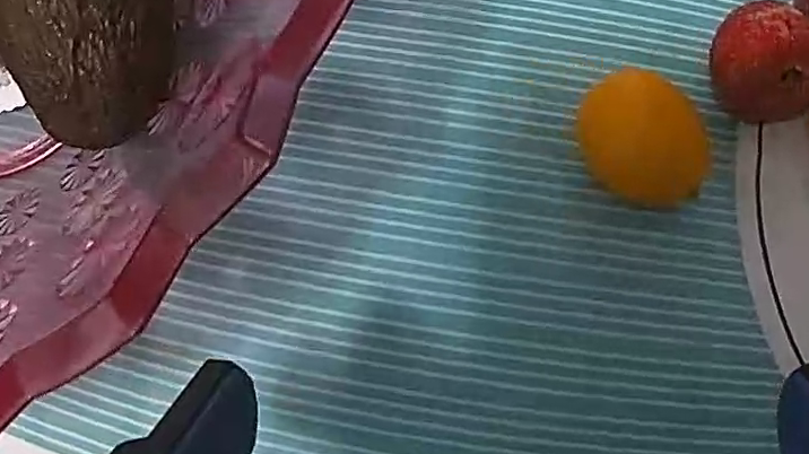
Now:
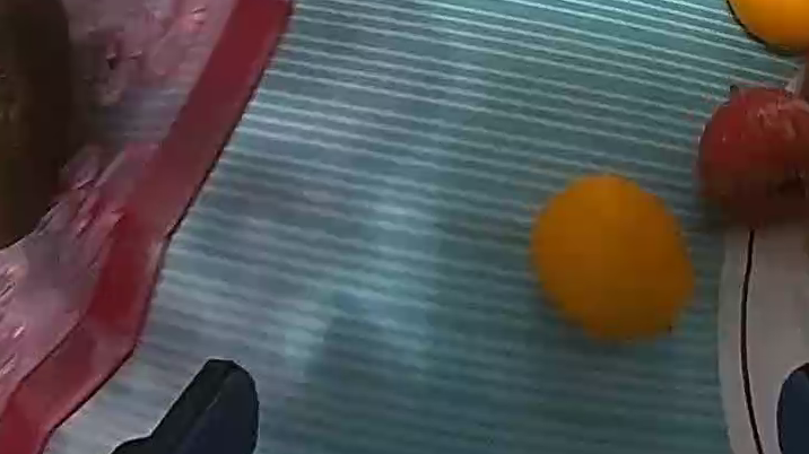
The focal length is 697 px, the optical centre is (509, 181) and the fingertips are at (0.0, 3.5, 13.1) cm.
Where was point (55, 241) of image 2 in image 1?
[162, 140]
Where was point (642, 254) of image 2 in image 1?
[667, 134]
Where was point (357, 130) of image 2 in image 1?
[420, 49]
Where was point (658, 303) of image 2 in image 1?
[683, 167]
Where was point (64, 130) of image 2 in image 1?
[170, 48]
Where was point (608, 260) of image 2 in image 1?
[639, 137]
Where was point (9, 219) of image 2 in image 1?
[123, 119]
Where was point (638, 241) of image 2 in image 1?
[663, 123]
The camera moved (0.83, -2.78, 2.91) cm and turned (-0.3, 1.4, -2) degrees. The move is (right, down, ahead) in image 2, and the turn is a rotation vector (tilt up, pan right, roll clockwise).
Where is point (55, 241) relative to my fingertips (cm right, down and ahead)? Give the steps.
In image 1: (162, 140)
Lens distortion: too large to triangulate
Depth ≈ 12.3 cm
Right of the camera ≈ -9.5 cm
Down from the camera ≈ 1.2 cm
From the fingertips = (right, down, depth) − fingertips = (-9.5, 1.2, 12.3) − (0.0, 3.5, 13.1) = (-9.5, -2.3, -0.8) cm
Would closing now pinch that exact spot? no
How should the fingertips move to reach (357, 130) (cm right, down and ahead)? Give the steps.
In image 1: (420, 49)
Lens distortion: small
With the camera's turn undone = (420, 49) rotated by (0.3, -1.4, 2) degrees = (407, 41)
Shift in y = 41 − 130 = -89 px
Pixels from centre = 41 − 181 = -140 px
Depth = (focal length × move down − pixels from centre × move ahead) / shift = (697 × (-2.78) − (-140) × 2.91) / (-89) = (-1937.66 − (-407.4)) / (-89) = -1530.26 / (-89) = 17.2 cm
Right of the camera = (x − centre x) × depth / focal length = (357 − 509) × 17.2 / 697 = -3.8 cm
Down from the camera = (y − centre y) × depth / focal length = (130 − 181) × 17.2 / 697 = -1.3 cm
From the fingertips = (right, down, depth) − fingertips = (-3.8, -1.3, 17.2) − (0.0, 3.5, 13.1) = (-3.8, -4.8, 4.1) cm
Would closing now pinch that exact spot? no
